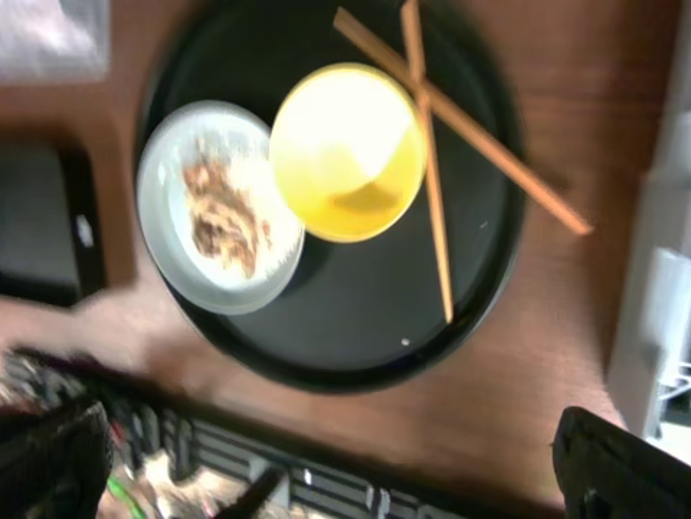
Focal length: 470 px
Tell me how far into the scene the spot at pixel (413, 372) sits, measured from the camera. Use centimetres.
38.4

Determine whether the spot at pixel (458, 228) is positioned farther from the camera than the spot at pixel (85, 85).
no

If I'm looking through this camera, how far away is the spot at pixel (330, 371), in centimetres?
43.6

